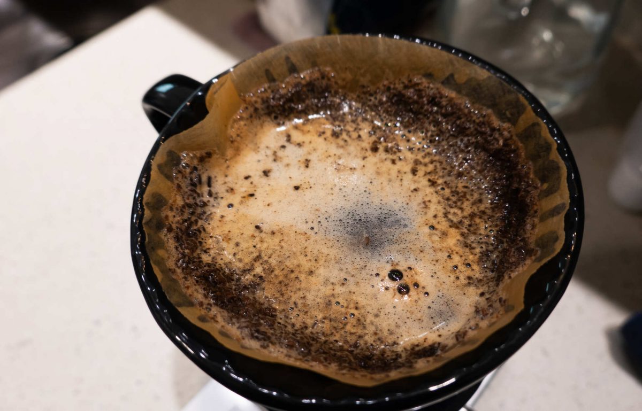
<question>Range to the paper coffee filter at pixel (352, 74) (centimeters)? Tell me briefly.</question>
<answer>The range from the camera to the paper coffee filter at pixel (352, 74) is 21.5 centimeters.</answer>
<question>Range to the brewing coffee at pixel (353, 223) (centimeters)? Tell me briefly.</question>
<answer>The range from the camera to the brewing coffee at pixel (353, 223) is 20.0 centimeters.</answer>
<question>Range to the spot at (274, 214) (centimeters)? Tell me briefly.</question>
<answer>The range from the camera to the spot at (274, 214) is 20.1 centimeters.</answer>
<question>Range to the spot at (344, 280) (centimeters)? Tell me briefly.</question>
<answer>The range from the camera to the spot at (344, 280) is 18.9 centimeters.</answer>
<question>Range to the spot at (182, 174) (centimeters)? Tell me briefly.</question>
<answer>The range from the camera to the spot at (182, 174) is 19.7 centimeters.</answer>
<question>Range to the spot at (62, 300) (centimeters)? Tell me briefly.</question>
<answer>The range from the camera to the spot at (62, 300) is 25.8 centimeters.</answer>
